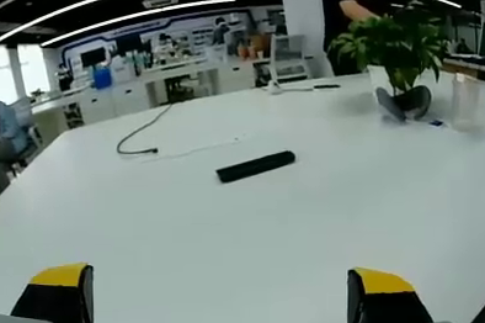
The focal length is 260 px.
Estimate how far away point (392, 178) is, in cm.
36.8
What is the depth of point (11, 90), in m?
3.787
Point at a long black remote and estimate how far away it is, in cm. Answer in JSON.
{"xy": [264, 164], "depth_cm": 47.7}
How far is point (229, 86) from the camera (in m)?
2.870
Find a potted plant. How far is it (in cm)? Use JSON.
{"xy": [405, 43], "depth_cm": 52.7}
